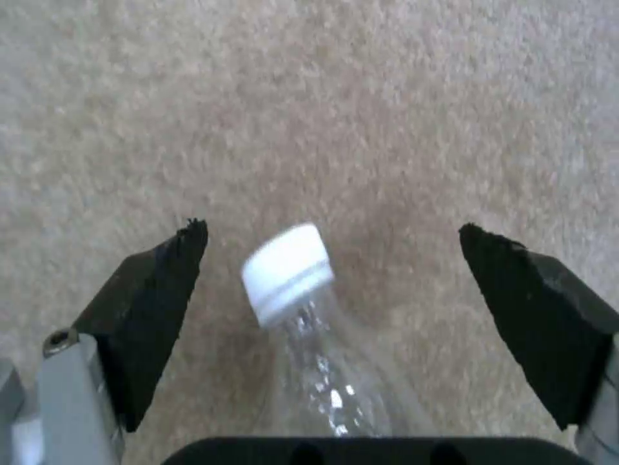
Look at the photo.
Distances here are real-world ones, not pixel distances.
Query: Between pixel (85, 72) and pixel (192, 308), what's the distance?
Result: 8.9 cm
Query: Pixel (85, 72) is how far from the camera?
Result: 13.4 cm
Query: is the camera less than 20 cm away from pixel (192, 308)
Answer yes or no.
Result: Yes
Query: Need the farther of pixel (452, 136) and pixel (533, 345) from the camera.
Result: Pixel (452, 136)
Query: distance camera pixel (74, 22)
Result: 13.6 cm
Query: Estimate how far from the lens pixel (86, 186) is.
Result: 12.7 cm
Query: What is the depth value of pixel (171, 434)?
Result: 12.1 cm
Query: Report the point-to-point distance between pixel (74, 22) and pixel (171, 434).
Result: 13.7 cm
